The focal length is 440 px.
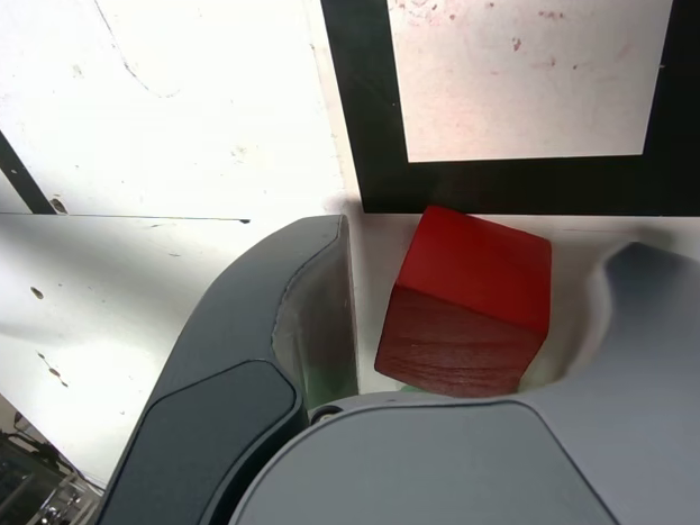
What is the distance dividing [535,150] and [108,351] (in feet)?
0.982

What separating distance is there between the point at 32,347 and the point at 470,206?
1.229 ft

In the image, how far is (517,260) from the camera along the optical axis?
0.404 feet

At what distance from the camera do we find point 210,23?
13.0 cm

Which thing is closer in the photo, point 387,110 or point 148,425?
point 148,425

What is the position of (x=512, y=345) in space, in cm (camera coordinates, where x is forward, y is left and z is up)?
(11.1, -4.1, -2.1)

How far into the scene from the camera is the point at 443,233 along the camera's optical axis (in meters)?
0.131

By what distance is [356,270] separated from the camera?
17.1 centimetres

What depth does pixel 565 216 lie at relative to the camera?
0.423 ft

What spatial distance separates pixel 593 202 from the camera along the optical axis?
124 mm

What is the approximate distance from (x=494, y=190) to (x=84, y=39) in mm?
148

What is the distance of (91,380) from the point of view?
347mm

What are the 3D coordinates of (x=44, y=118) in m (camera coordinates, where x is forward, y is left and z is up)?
(0.181, 0.129, 0.061)

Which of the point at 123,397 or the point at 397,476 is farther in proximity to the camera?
the point at 123,397

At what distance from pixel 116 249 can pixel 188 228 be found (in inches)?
2.24

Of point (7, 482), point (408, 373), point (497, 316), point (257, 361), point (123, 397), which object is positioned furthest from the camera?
point (7, 482)

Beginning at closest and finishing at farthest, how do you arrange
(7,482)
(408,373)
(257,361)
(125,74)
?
(257,361)
(408,373)
(125,74)
(7,482)

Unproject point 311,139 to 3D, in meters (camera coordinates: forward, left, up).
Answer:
(0.143, 0.012, 0.040)

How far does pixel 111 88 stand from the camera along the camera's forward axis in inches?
6.23

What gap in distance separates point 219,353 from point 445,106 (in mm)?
89

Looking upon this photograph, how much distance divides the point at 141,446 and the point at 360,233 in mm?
108

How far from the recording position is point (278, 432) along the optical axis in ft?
0.212

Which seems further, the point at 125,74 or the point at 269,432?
the point at 125,74
